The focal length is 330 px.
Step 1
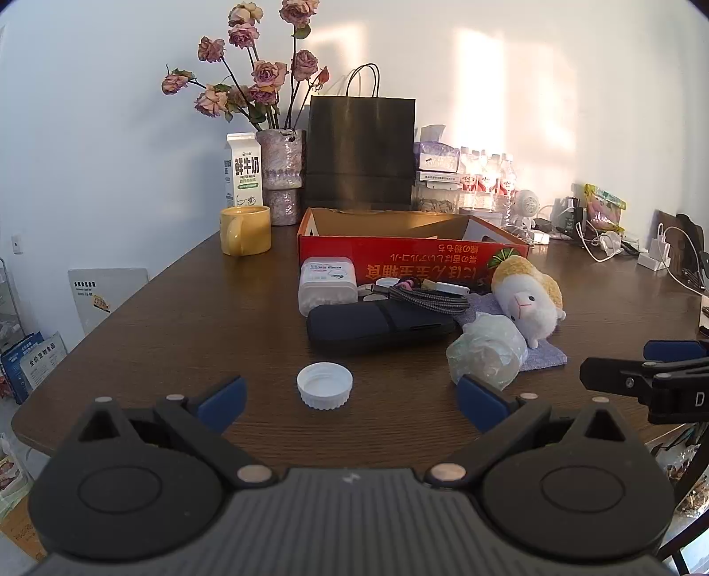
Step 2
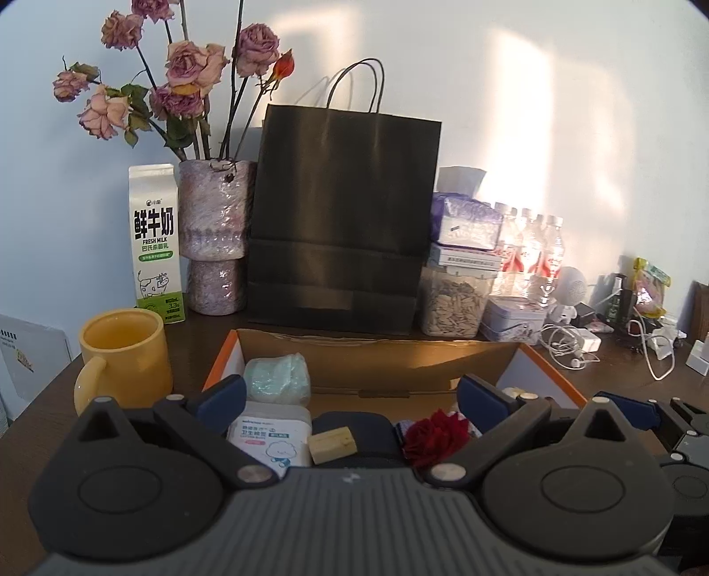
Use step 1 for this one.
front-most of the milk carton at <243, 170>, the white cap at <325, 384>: The white cap.
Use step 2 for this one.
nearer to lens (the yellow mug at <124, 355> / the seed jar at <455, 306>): The yellow mug.
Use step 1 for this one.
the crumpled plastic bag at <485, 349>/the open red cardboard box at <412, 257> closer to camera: The crumpled plastic bag.
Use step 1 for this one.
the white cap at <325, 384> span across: 40 mm.
